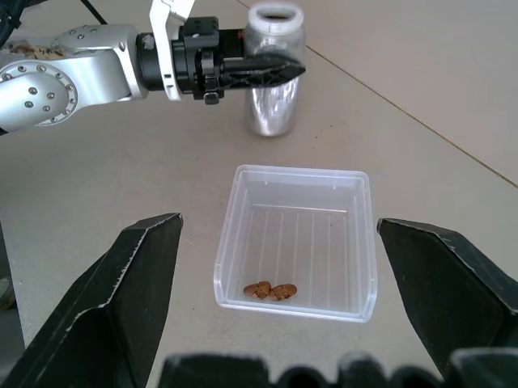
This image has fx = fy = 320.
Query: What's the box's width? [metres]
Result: 0.107
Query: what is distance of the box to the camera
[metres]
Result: 0.257
